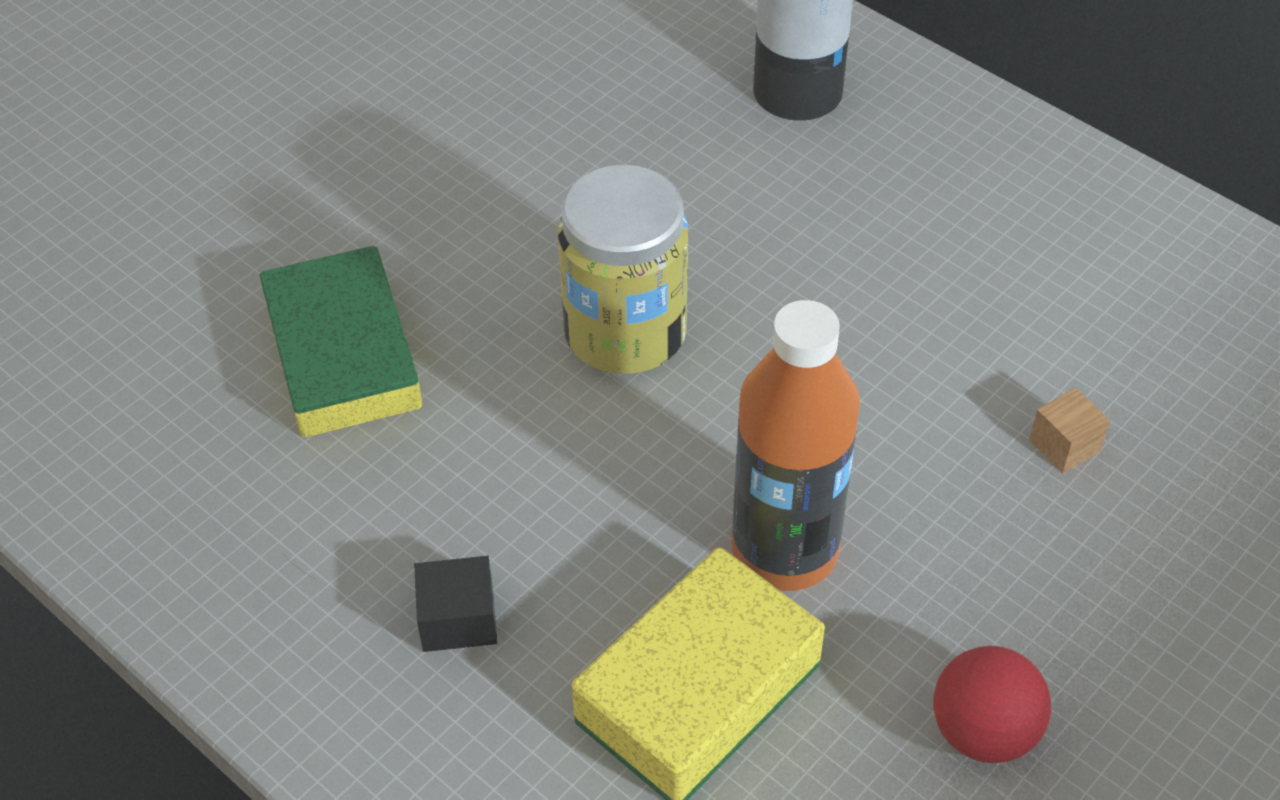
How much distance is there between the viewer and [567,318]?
1.03 m

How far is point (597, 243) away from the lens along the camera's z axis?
37.86 inches

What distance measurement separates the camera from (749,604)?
35.39 inches

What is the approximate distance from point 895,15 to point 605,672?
158.0 centimetres

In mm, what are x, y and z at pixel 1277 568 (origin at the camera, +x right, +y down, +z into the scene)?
(341, 90, 956)

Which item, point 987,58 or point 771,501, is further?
point 987,58

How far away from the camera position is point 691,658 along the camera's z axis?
2.887ft

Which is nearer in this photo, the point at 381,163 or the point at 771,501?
the point at 771,501

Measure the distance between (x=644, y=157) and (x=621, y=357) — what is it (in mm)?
187

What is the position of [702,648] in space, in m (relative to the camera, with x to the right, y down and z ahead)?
(0.031, 0.123, 0.883)

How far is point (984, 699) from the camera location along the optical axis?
2.783 ft

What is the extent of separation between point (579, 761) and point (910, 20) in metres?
1.58

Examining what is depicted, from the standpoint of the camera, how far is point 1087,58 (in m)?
2.23

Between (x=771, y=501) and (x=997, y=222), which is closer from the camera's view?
(x=771, y=501)

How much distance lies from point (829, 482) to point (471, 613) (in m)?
0.19

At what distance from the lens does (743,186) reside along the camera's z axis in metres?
1.14

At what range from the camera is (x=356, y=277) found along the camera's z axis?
3.459ft
